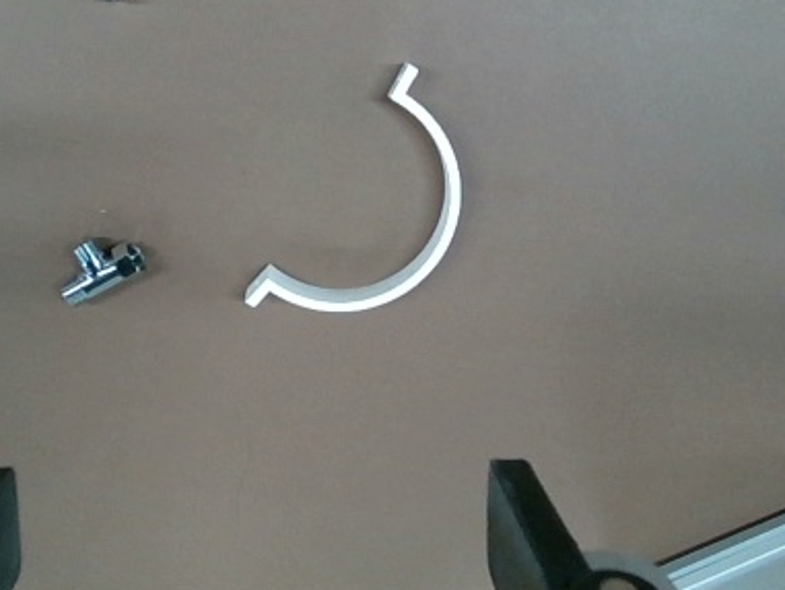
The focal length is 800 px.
> displacement to the white curved strip at pixel (448, 201), fingertip origin, gripper axes
Shift 0.104 metres to the right, 0.015 metres up and 0.376 metres forward.
